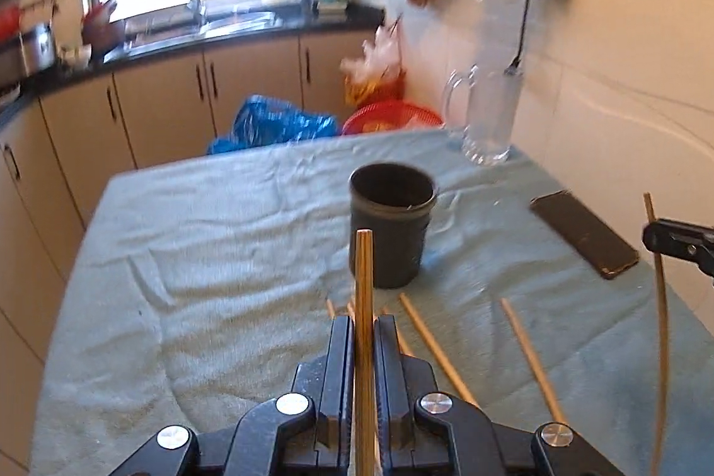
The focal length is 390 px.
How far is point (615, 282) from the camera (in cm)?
38.5
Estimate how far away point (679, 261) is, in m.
0.466
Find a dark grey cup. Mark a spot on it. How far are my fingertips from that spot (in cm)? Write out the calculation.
Where the fingertips would meet: at (363, 328), depth ≈ 13.1 cm
Dark grey cup: at (391, 232), depth ≈ 33.9 cm
Forward = object depth - fingertip depth = 33.9 - 13.1 = 20.8 cm
Right of the fingertips ≈ 2.4 cm
Down from the fingertips ≈ -3.0 cm
Total distance = sqrt(forward^2 + right^2 + down^2) = sqrt(20.8^2 + 2.4^2 + (-3.0)^2) = 21.2 cm
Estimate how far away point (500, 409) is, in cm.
27.5
